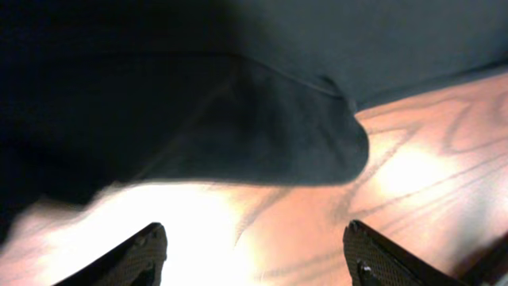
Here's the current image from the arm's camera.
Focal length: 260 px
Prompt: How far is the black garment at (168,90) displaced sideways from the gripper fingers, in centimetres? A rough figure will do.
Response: left 4cm

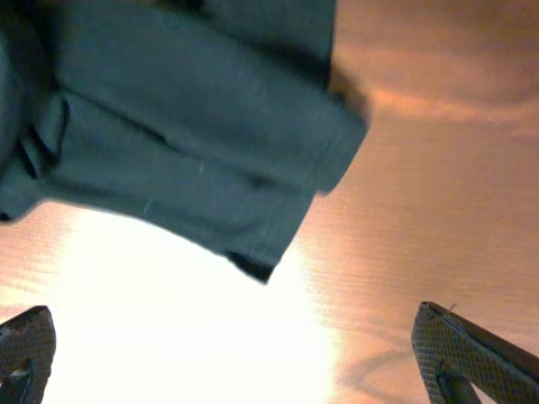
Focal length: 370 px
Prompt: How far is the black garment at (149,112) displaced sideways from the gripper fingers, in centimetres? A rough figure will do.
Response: left 6cm

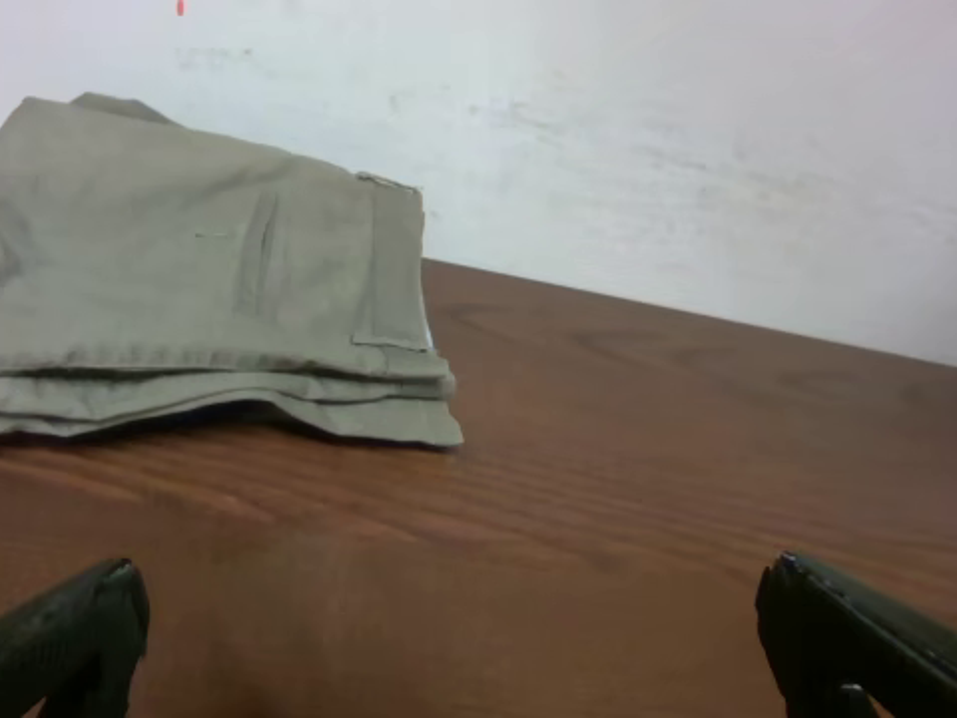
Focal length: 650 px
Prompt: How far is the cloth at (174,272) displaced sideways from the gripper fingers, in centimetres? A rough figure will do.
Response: left 15cm

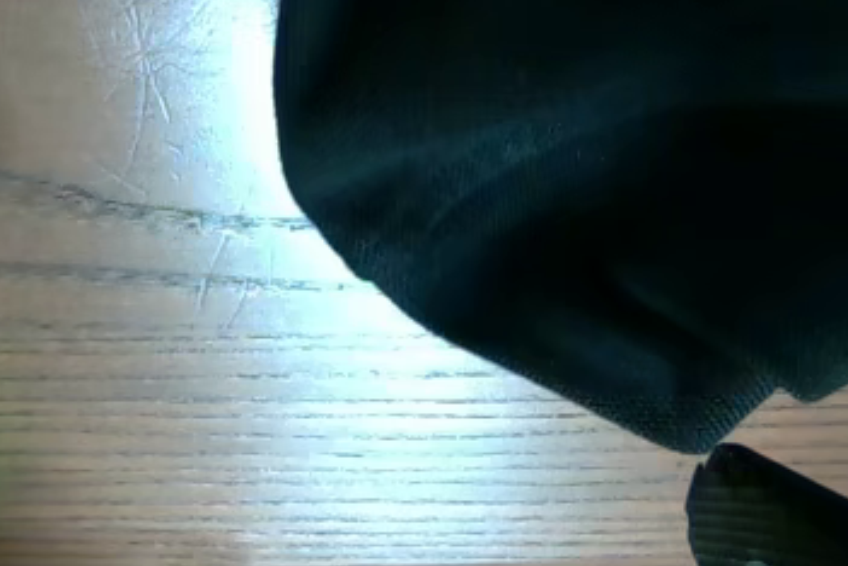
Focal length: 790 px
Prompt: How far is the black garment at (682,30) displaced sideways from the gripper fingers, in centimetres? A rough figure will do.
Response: right 5cm

